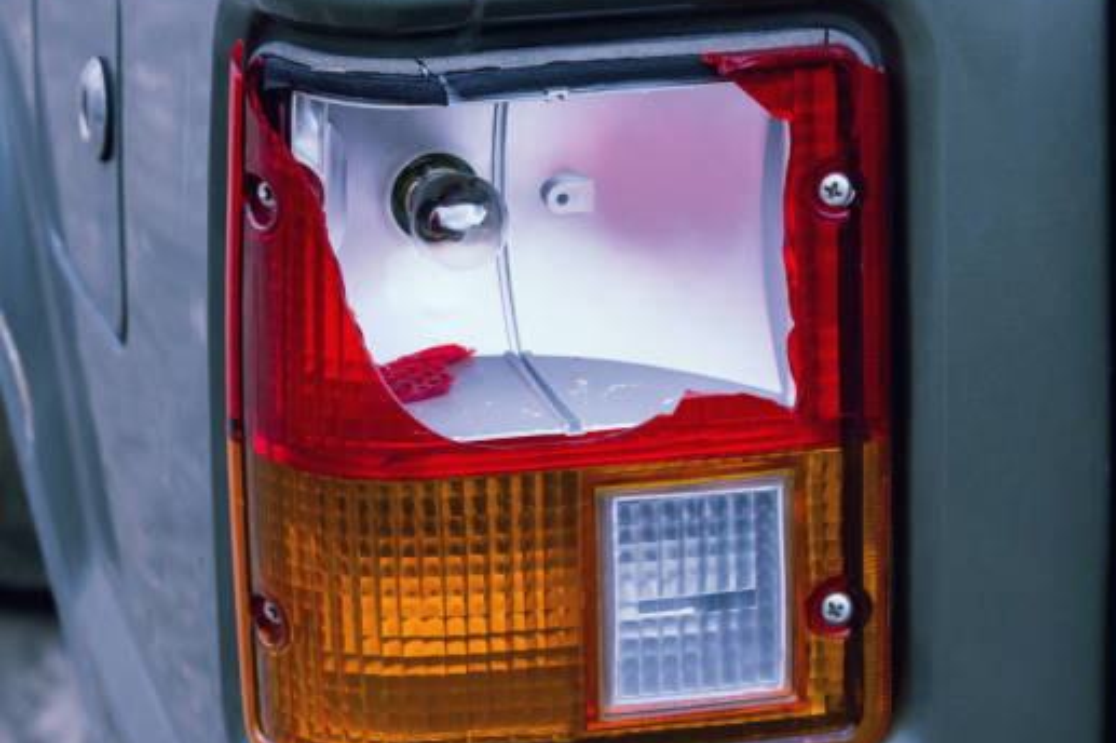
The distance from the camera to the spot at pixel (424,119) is 80.4 centimeters.
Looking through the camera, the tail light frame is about 82.3 centimeters away.
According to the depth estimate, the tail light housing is 81.8 centimeters from the camera.
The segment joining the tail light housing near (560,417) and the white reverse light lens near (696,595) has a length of 5.9 centimeters.
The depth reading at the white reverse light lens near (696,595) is 83.5 centimeters.
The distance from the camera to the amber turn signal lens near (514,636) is 83.2 centimeters.
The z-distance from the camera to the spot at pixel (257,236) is 81.6 centimeters.
